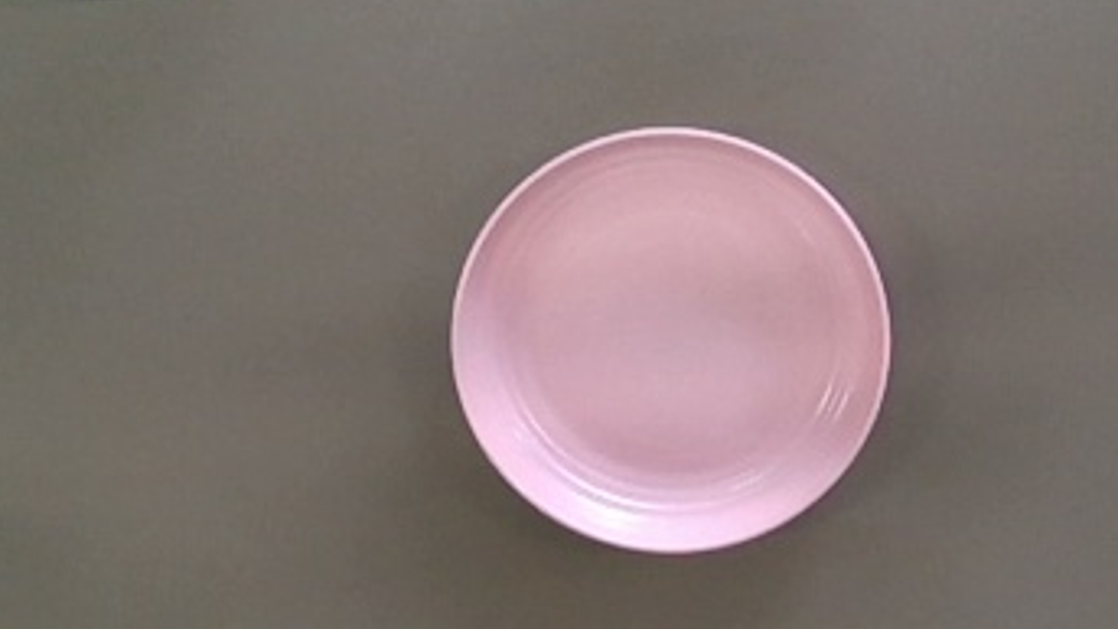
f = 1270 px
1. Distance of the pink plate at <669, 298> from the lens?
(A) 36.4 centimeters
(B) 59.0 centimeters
(B) 59.0 centimeters
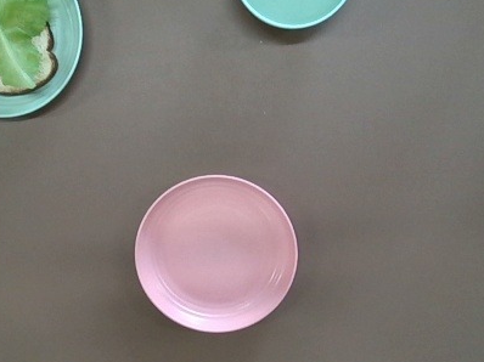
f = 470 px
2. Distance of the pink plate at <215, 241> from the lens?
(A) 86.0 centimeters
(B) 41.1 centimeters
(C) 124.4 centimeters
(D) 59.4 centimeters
(D) 59.4 centimeters
